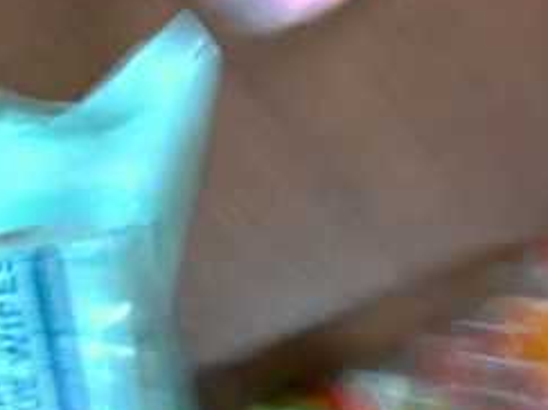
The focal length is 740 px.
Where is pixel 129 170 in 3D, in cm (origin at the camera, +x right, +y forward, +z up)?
(-2.7, 13.3, 0.6)

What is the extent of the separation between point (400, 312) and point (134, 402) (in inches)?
3.42

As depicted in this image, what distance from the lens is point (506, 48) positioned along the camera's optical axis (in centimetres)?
18.6

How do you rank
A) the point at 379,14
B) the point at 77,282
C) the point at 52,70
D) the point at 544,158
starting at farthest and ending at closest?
the point at 544,158 → the point at 379,14 → the point at 52,70 → the point at 77,282

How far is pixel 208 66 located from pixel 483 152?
2.96 inches

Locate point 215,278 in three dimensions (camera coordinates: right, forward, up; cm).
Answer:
(-1.4, 17.4, -1.7)

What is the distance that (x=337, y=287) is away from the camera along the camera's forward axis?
18.7 cm

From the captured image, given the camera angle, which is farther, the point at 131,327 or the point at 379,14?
the point at 379,14

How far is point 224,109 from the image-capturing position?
16.3 centimetres

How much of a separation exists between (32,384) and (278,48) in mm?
88

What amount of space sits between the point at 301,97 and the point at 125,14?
0.044 meters

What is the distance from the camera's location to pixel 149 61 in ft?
0.492

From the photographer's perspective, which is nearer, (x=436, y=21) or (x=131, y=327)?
(x=131, y=327)

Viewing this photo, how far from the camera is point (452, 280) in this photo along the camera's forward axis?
20.0 cm

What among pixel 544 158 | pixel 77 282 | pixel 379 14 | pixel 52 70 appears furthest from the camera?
pixel 544 158

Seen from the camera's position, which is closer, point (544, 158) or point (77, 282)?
point (77, 282)

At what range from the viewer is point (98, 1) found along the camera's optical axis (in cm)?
14.7

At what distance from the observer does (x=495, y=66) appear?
186 millimetres

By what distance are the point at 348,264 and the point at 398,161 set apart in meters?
0.028

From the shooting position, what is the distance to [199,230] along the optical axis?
16.9 centimetres

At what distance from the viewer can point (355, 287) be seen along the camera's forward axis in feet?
0.620

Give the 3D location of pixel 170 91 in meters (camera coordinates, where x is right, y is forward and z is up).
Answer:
(-0.022, 0.151, 0.023)

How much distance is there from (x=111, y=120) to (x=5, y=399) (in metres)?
0.055
